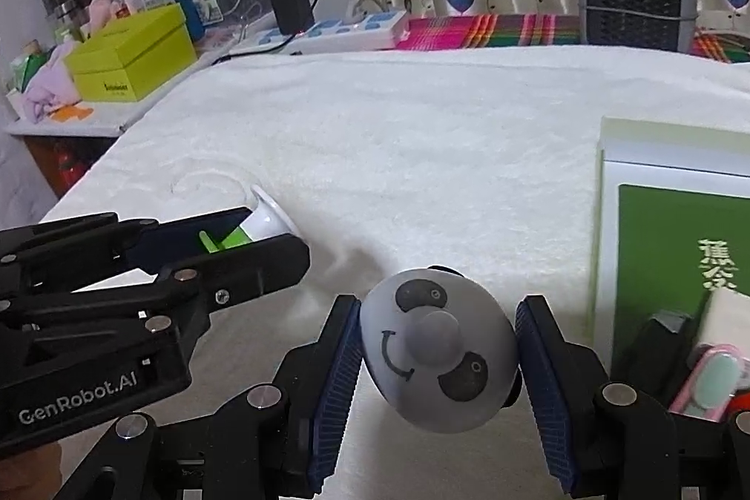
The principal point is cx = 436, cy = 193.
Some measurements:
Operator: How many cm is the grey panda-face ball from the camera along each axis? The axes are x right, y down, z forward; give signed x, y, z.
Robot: (0.1, 3.4, 10.0)
